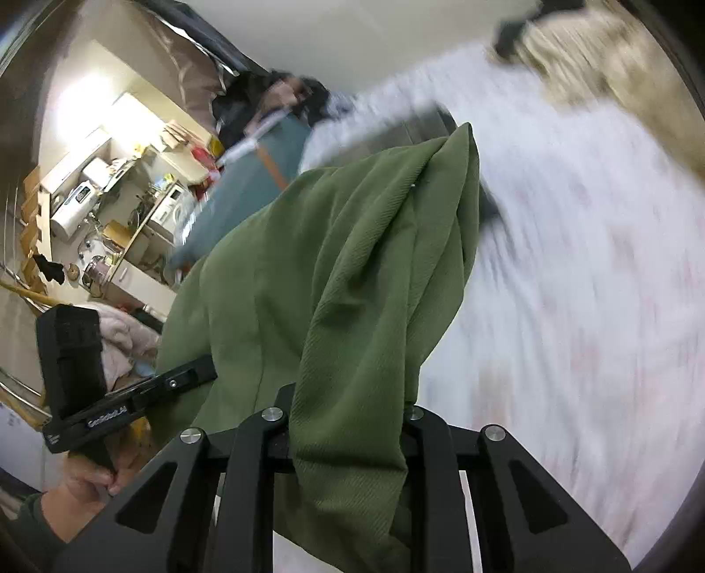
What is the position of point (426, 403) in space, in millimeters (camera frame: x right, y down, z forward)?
(95, 125, 279)

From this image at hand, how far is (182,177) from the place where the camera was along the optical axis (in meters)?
2.429

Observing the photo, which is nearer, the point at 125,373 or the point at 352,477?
the point at 352,477

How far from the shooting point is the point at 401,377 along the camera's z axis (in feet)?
0.247

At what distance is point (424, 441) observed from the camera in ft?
0.217

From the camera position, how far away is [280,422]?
7.7 cm

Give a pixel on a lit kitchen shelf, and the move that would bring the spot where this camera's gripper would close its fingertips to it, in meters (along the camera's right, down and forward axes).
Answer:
(126, 173), offset (-2.437, -1.387, 1.999)

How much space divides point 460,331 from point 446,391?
73 mm

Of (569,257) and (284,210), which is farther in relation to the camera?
(569,257)

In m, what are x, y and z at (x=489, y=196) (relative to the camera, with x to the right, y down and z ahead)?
(0.219, -0.143, 0.343)

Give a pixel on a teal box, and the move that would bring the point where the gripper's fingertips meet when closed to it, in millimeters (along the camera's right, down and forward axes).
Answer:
(247, 194), offset (-251, -298, 527)

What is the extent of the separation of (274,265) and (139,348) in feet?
5.057

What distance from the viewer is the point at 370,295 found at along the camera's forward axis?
0.297ft

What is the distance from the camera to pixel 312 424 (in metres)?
0.073

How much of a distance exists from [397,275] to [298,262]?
0.063m

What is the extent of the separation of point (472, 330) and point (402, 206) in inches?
9.59

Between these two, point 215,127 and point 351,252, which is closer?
point 351,252

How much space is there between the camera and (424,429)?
0.072m

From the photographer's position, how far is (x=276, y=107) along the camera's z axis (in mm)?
876
